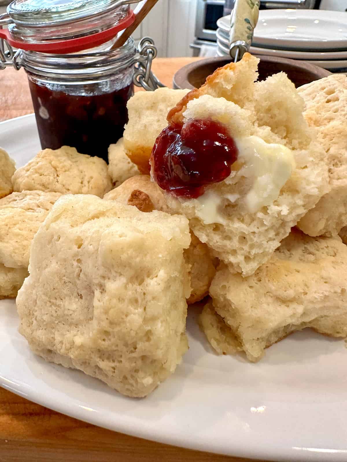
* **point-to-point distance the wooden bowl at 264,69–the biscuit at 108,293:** 199 mm
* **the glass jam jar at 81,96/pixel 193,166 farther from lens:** The glass jam jar at 81,96
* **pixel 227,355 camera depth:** 200 mm
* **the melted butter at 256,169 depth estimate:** 191 mm
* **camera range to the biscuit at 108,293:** 172 mm
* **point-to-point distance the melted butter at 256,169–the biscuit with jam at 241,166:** 5 mm
